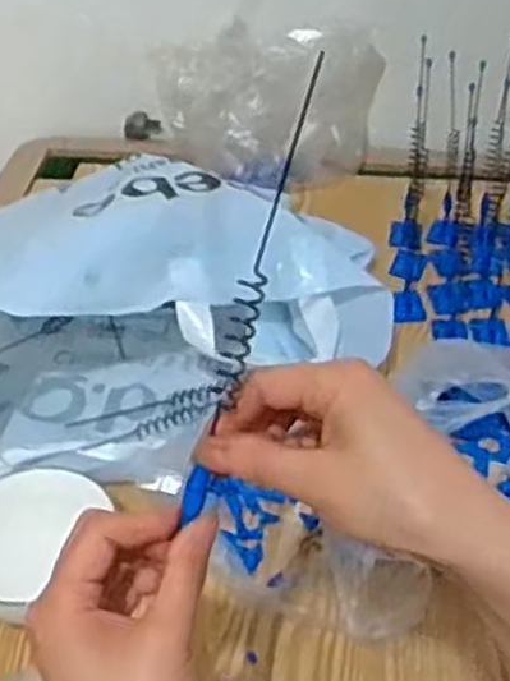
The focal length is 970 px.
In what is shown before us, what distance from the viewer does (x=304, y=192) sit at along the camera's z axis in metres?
1.12

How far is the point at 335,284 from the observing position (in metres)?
0.83

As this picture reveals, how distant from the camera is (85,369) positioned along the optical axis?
898 millimetres

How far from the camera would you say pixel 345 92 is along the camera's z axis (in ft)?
3.70

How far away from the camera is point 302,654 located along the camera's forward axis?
2.231 ft

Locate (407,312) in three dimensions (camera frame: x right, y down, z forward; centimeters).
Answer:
(15.1, -2.8, 96.3)

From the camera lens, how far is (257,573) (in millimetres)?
724

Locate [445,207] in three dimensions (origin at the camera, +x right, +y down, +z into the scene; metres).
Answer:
(0.207, -0.144, 1.040)

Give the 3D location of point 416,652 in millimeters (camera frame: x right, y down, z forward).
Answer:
(111, 213, 682)

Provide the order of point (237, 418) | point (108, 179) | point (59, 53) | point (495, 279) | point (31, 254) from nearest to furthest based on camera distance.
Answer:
point (237, 418)
point (31, 254)
point (108, 179)
point (495, 279)
point (59, 53)

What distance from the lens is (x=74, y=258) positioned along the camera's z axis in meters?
0.78

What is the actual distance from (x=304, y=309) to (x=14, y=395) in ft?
0.86

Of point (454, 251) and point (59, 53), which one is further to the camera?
point (59, 53)

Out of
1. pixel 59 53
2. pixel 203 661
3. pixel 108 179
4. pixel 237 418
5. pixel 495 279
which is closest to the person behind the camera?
pixel 237 418

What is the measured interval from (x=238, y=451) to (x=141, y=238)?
424 millimetres

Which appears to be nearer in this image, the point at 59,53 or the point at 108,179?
the point at 108,179

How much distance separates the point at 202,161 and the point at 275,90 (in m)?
0.12

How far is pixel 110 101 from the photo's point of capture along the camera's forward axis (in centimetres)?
127.7

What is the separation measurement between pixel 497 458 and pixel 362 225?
35.2 cm

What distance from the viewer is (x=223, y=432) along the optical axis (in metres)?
0.41

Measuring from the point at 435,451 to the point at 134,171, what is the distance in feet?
1.92

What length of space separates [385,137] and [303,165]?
164 millimetres

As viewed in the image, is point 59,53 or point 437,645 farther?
point 59,53
